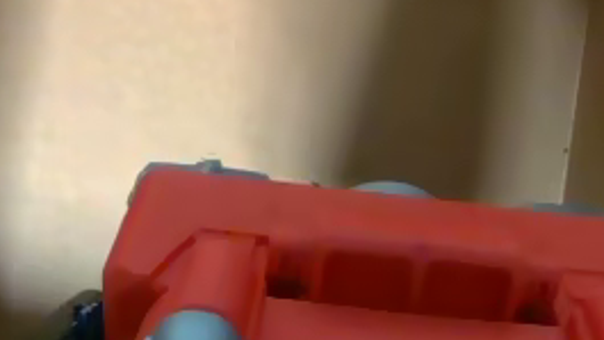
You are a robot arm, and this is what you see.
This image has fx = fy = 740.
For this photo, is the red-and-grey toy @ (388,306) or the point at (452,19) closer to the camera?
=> The red-and-grey toy @ (388,306).
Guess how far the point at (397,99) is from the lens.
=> 21.7cm.
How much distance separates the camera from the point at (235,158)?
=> 22.3cm.
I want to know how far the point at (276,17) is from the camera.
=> 21.9cm.
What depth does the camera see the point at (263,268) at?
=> 8.1cm.
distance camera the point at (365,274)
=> 8.3cm.
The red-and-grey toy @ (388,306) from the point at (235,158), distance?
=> 14.3cm.
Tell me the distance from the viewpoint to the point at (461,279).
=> 8.2cm.
